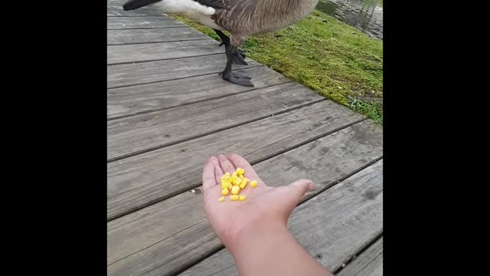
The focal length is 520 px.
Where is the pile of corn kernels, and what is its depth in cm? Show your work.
Location: (235, 185)
Edges: (220, 198), (246, 177)
Apparent size = √((246 − 220)² + (198 − 177)²) = 33 px
Real size ≈ 4.6 cm
Distance from the camera = focal length × real size / apparent size = 520 × 4.6 / 33 = 72.5 cm
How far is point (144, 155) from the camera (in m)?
0.923
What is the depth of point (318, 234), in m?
0.820
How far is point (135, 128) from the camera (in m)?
0.995
